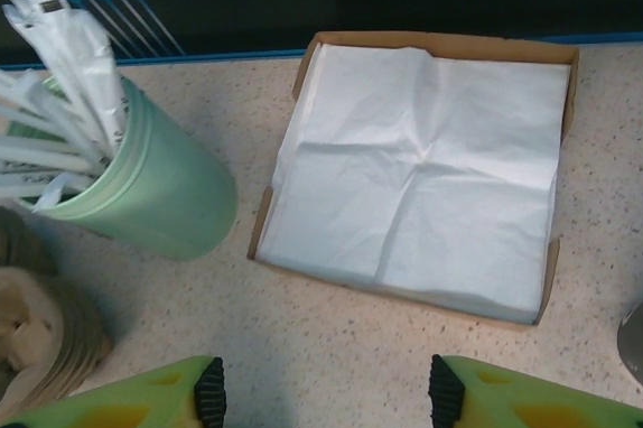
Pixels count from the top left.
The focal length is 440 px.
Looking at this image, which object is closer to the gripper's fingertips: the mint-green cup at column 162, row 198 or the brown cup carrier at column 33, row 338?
mint-green cup

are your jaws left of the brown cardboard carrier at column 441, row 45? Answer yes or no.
yes

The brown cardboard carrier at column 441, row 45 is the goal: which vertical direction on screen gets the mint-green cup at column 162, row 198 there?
up

